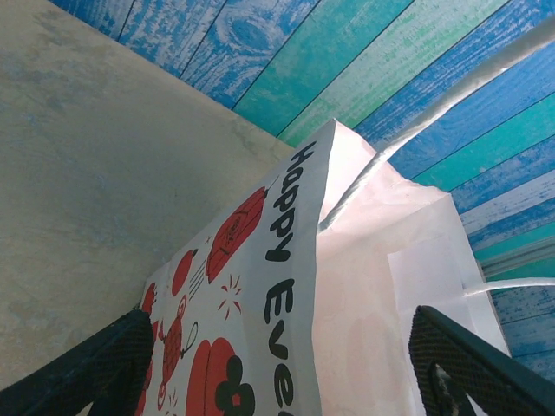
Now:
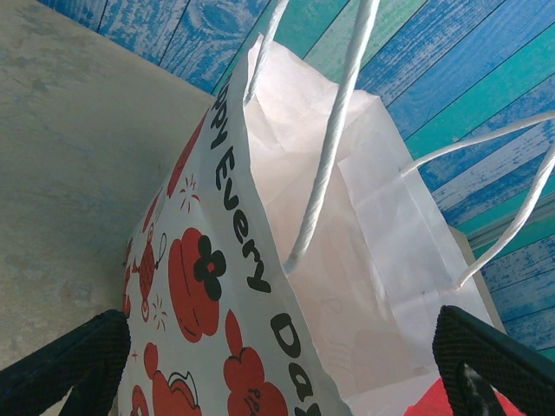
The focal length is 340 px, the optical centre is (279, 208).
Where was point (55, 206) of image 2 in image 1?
[64, 243]
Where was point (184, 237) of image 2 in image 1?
[214, 345]
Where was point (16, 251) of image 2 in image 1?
[21, 298]
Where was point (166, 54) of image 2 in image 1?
[188, 66]
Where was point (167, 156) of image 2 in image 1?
[185, 182]
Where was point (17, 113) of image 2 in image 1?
[29, 135]
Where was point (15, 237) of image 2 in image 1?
[20, 280]
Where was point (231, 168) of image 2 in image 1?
[289, 311]
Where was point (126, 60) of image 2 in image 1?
[146, 72]
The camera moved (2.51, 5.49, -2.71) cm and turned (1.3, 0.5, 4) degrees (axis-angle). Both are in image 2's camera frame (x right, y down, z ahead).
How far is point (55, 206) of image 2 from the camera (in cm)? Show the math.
In image 1: (64, 243)
Lens distortion: small
Without the rotation = (64, 243) rotated by (-1.3, -0.5, -4) degrees = (62, 266)
Parallax in y = 266 − 206 = 60 px
Pixels from centre = 266 − 208 = 58 px
Depth = (focal length × move down − pixels from centre × move ahead) / parallax = (340 × 5.49 − 58 × (-2.71)) / 60 = (1866.6 − (-157.18)) / 60 = 2023.78 / 60 = 33.7 cm
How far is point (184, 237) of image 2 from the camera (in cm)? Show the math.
In image 1: (214, 345)
Lens distortion: small
Without the rotation = (214, 345) rotated by (-1.3, -0.5, -4) degrees = (220, 359)
Parallax in y = 359 − 237 = 122 px
Pixels from centre = 359 − 208 = 151 px
Depth = (focal length × move down − pixels from centre × move ahead) / parallax = (340 × 5.49 − 151 × (-2.71)) / 122 = (1866.6 − (-409.21)) / 122 = 2275.81 / 122 = 18.7 cm
